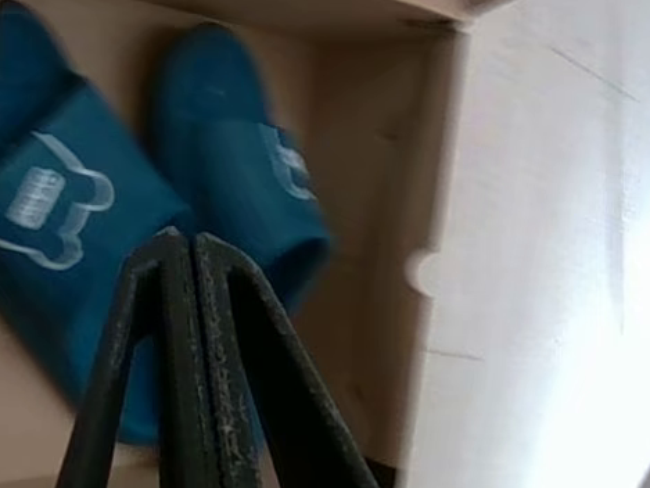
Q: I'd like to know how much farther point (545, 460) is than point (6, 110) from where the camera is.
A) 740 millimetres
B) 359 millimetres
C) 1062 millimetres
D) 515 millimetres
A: D
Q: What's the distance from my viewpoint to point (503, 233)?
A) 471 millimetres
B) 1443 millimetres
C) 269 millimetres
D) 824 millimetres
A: D
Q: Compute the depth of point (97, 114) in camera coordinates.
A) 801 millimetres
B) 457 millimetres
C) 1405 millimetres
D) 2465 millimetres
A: B
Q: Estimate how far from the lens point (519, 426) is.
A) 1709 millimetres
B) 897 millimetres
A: B
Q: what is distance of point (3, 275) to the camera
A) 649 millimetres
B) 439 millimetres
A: B
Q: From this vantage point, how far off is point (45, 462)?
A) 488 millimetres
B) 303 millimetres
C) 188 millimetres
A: A
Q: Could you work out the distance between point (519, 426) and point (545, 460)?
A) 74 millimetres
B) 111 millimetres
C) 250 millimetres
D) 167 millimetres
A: A
